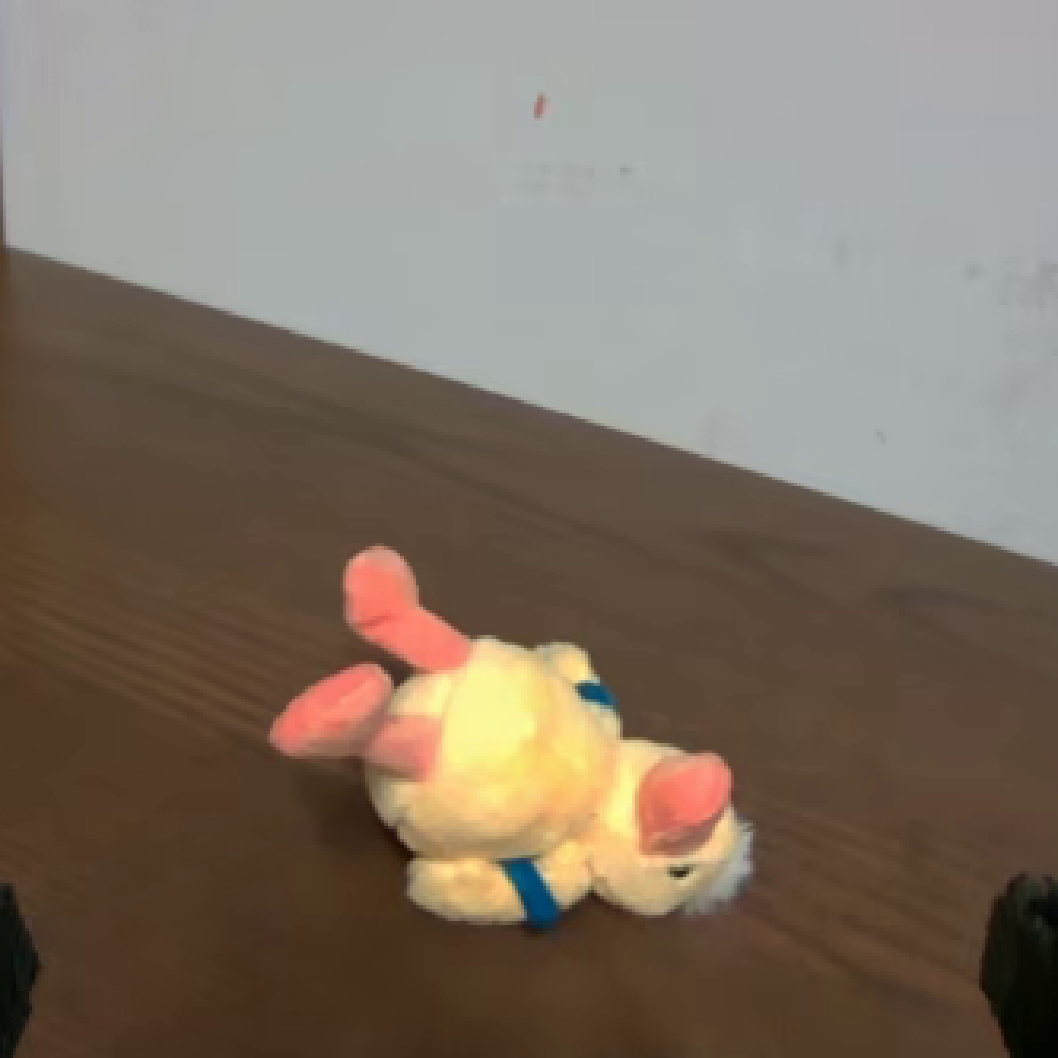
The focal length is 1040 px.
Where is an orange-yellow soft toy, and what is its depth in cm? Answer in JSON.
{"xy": [544, 811], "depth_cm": 27.9}
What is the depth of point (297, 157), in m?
0.604
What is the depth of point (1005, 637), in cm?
49.8
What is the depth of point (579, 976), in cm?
29.2
